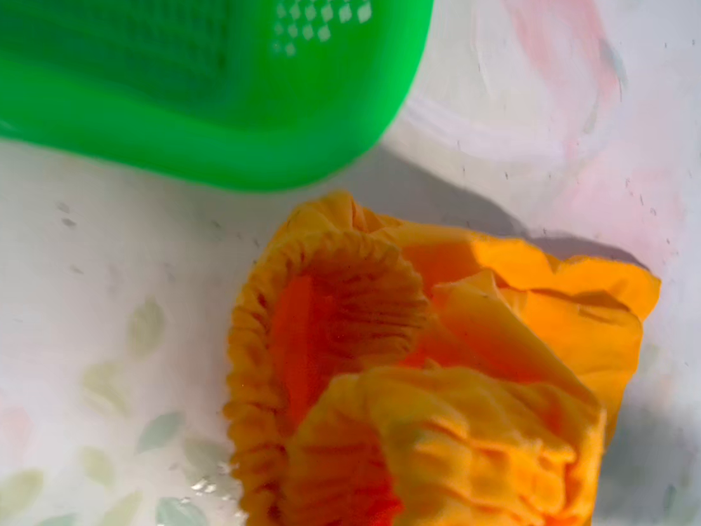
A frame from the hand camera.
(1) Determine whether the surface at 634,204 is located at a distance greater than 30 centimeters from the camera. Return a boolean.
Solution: True
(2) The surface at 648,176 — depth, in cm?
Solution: Around 43.5 centimeters
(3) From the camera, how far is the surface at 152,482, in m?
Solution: Around 0.215 meters
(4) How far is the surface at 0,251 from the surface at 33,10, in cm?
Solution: Around 9.2 centimeters
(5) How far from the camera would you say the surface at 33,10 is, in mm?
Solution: Around 183 millimeters
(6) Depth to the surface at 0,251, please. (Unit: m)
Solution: Around 0.179 meters
